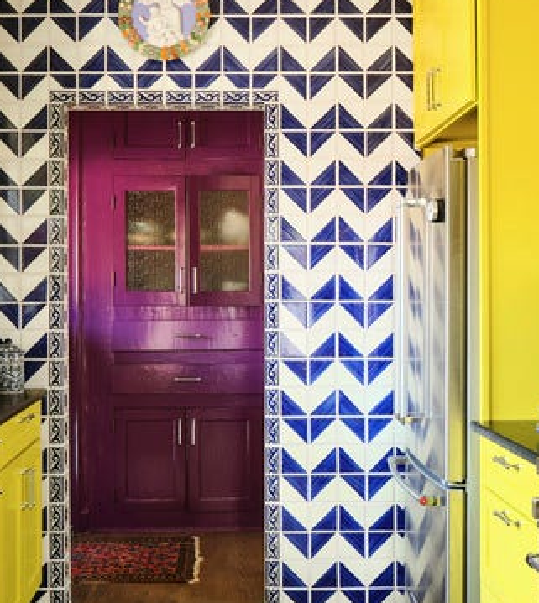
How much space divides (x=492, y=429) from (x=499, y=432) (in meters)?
0.08

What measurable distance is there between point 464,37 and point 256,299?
8.16 feet

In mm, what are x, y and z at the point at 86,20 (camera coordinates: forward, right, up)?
(3782, -747, 1141)

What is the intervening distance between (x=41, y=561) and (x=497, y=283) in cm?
215

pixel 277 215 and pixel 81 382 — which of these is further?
pixel 81 382

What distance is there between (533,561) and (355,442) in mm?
1642

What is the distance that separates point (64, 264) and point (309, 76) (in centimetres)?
127

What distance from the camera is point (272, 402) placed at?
3.84 m

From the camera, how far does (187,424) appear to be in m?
5.32

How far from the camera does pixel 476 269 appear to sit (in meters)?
2.94

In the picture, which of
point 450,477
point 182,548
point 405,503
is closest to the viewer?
point 450,477

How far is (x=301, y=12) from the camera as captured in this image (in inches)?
150

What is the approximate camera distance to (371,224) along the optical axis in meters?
3.84

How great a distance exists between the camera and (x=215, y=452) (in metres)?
5.33

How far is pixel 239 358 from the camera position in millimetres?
5281

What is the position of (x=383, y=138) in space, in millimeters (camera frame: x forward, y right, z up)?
(3822, 464, 665)

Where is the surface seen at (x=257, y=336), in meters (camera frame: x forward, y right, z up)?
(5.30, -0.07, -0.20)

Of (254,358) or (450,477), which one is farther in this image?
(254,358)

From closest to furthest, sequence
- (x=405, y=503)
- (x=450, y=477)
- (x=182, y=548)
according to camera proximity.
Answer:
1. (x=450, y=477)
2. (x=405, y=503)
3. (x=182, y=548)

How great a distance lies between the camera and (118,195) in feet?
17.1

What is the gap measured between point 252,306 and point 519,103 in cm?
258

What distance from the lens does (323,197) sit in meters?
3.81

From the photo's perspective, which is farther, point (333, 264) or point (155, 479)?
point (155, 479)
